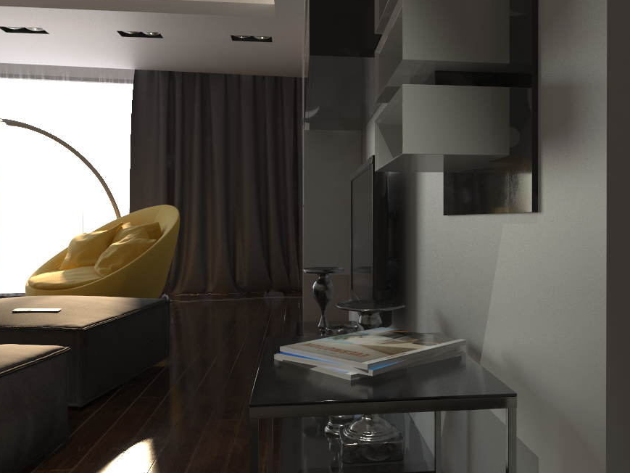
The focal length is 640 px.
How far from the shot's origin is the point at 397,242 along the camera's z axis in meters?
2.70

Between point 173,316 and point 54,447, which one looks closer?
point 54,447

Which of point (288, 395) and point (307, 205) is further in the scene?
point (307, 205)

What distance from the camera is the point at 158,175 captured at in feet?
24.0

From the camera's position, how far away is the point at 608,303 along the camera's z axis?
0.85 meters

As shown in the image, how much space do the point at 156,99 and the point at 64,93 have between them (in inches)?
42.5

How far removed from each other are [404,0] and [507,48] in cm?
22

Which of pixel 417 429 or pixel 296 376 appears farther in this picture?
pixel 417 429

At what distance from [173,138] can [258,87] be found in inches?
44.4

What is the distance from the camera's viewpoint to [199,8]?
5.19 metres

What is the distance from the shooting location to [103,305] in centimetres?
350

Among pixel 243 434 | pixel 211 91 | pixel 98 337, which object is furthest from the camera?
pixel 211 91

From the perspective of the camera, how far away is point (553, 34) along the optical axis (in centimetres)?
102

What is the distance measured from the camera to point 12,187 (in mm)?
7500

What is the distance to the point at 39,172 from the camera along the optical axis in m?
7.52

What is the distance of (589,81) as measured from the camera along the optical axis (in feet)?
2.94

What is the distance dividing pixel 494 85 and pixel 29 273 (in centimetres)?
726

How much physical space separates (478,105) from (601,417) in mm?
626

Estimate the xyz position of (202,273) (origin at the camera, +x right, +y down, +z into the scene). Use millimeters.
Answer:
(-1280, 428, 7532)

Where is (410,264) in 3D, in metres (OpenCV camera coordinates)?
(0.36, 0.11, 2.41)

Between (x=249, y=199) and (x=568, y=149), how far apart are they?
260 inches

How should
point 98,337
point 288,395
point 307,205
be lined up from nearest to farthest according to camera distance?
point 288,395 → point 98,337 → point 307,205

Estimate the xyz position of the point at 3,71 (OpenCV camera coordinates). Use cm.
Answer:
(-344, -184, 750)
